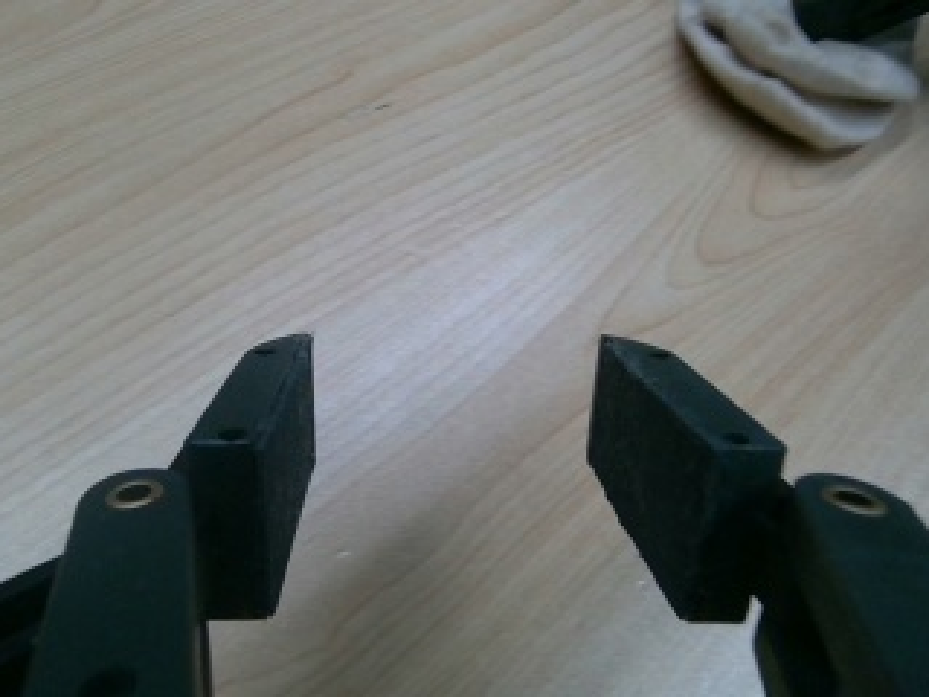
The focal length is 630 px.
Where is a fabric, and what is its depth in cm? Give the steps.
Position in the image: (823, 88)
Edges: (684, 35), (896, 105)
Size in the image = √((896 − 684)² + (105 − 35)²) = 223 px
Real size ≈ 7.4 cm
Depth = focal length × real size ÷ size in the image = 630 × 7.4 ÷ 223 = 20.9 cm
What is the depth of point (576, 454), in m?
0.149
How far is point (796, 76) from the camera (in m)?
0.211
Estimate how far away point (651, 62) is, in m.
0.235
